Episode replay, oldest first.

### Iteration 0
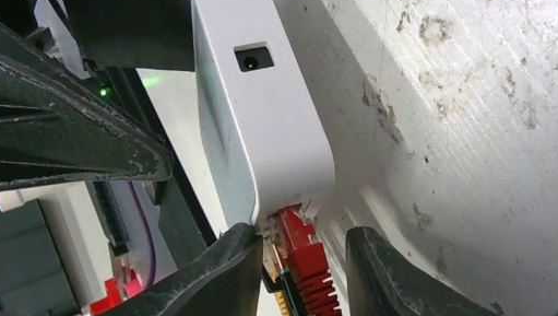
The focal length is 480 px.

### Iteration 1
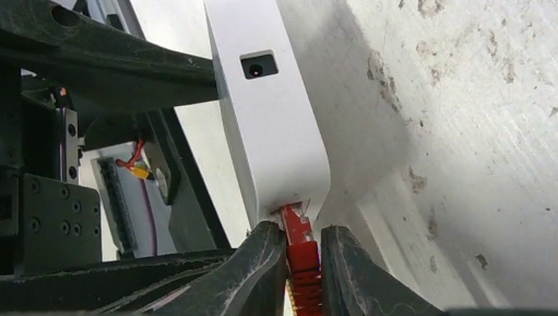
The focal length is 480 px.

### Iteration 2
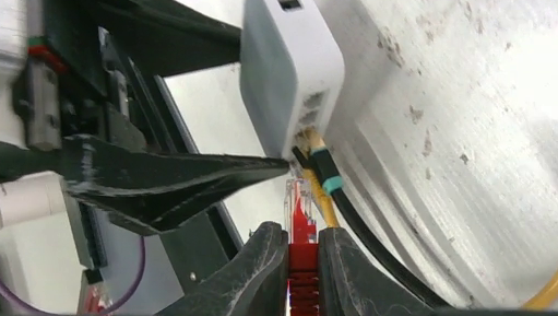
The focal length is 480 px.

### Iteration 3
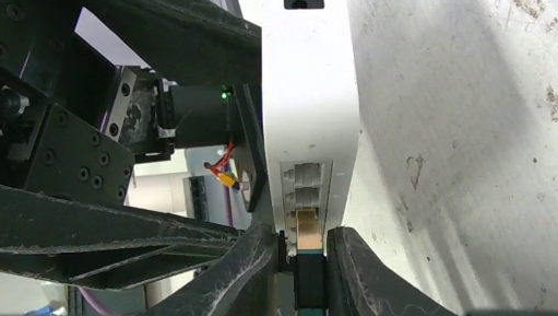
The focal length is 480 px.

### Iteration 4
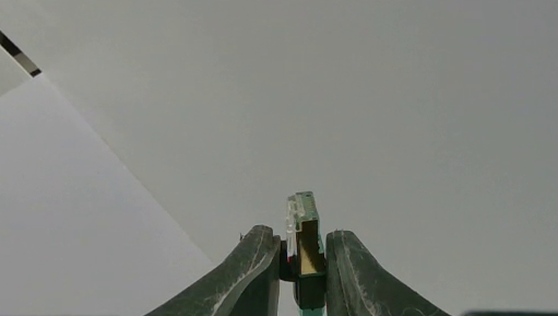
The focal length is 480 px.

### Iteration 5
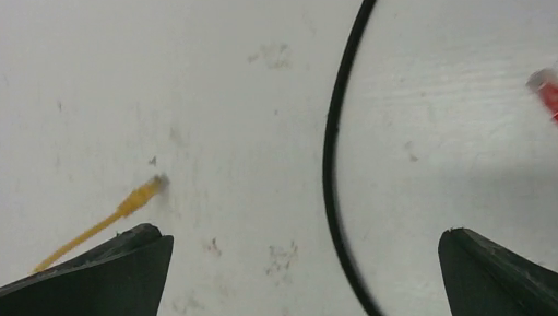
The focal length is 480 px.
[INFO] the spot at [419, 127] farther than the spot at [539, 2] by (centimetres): 4.4
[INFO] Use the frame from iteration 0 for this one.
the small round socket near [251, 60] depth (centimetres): 13.8
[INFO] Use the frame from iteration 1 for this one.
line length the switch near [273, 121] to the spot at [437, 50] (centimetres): 5.1
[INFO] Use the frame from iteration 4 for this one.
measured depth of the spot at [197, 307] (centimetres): 8.1
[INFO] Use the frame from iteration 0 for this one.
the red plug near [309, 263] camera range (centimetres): 13.2
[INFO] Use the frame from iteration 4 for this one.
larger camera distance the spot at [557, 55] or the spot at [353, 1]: spot at [353, 1]
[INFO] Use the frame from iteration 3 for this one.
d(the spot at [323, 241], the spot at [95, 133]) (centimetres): 11.1
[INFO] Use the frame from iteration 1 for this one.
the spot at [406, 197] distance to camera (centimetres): 16.2
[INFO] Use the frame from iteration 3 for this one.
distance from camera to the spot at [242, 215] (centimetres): 51.8
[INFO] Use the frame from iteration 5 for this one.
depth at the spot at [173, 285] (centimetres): 42.2
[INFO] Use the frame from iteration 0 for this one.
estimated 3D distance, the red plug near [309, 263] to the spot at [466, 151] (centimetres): 5.2
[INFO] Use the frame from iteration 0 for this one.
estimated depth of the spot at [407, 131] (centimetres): 13.5
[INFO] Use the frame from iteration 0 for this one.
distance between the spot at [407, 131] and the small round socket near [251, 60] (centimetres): 4.9
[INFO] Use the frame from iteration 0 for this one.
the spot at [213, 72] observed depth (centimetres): 13.9
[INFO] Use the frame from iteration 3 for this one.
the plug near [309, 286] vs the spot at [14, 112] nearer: plug near [309, 286]
